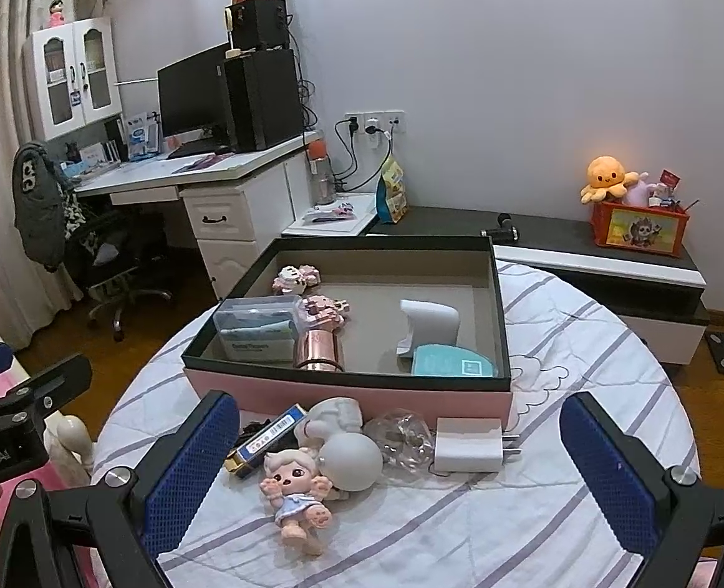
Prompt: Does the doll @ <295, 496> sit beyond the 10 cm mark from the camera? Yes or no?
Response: Yes

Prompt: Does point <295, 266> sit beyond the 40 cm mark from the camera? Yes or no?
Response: Yes

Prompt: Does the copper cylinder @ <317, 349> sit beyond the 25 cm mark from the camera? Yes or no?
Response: Yes

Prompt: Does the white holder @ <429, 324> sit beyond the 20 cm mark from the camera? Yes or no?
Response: Yes

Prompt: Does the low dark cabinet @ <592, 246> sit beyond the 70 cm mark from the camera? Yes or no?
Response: Yes

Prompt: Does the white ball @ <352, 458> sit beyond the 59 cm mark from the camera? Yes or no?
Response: No

